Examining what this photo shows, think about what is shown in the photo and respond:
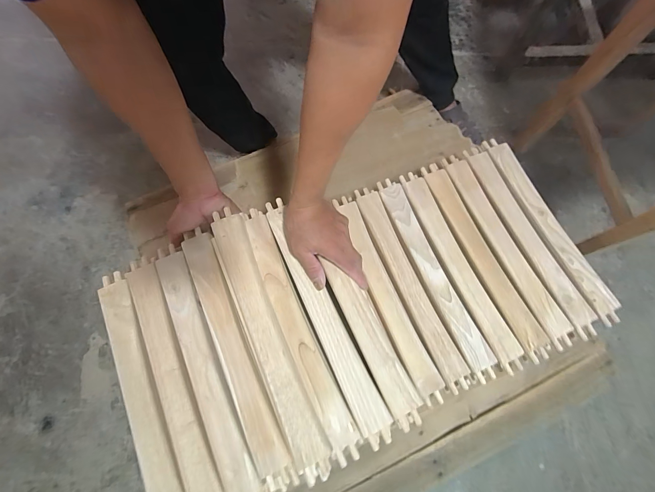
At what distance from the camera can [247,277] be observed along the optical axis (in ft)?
1.539

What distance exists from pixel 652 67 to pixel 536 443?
1.137 m

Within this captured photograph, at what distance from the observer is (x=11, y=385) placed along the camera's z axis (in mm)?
805

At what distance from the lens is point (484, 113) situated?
1008mm

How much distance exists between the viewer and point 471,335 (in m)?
0.536

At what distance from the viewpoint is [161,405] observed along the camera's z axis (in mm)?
451

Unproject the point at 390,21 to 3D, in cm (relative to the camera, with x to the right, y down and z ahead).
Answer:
(5.5, -19.4, 26.7)

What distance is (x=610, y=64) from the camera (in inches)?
24.19

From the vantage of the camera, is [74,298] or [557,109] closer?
[557,109]

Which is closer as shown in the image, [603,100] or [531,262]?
[531,262]

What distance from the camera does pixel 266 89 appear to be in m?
1.035

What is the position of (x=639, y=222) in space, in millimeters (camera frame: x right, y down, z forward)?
(585, -43, 580)

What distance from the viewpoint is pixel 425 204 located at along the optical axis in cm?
61.3

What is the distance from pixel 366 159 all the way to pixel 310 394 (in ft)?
2.050

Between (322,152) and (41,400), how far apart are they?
973 millimetres

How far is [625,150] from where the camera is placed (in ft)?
3.240

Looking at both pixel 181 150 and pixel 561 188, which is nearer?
pixel 181 150

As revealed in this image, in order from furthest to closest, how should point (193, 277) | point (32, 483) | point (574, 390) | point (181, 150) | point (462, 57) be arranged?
point (462, 57) → point (32, 483) → point (574, 390) → point (193, 277) → point (181, 150)

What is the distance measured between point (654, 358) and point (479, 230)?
23.66 inches

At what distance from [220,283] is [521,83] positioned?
3.758 feet

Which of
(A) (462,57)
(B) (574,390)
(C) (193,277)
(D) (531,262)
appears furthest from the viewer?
(A) (462,57)

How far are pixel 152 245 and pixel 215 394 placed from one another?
48.9cm

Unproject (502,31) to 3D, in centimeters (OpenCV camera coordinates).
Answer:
(61.5, -75.3, 109.0)
